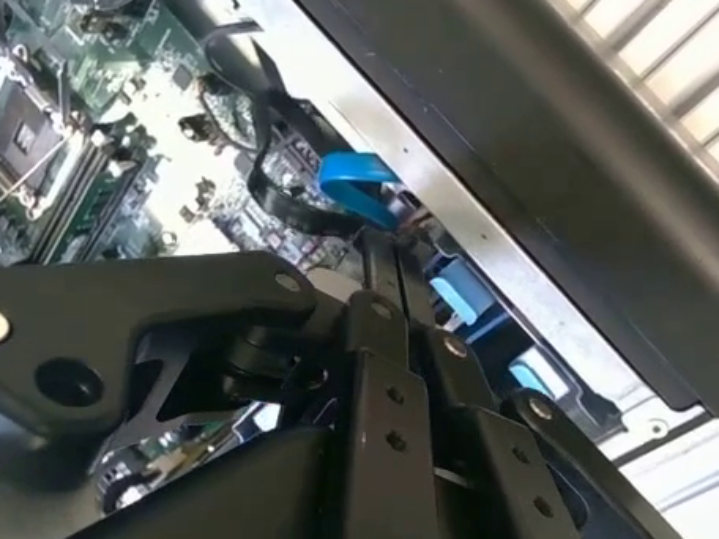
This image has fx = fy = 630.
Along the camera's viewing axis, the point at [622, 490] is 10.3 centimetres out.
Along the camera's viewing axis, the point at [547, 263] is 14.5 centimetres out.
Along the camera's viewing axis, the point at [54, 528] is 6.6 centimetres out.
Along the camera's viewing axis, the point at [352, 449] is 7.9 centimetres out.
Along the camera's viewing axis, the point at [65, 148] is 39.9 centimetres out.
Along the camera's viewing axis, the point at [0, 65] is 39.6 centimetres out.
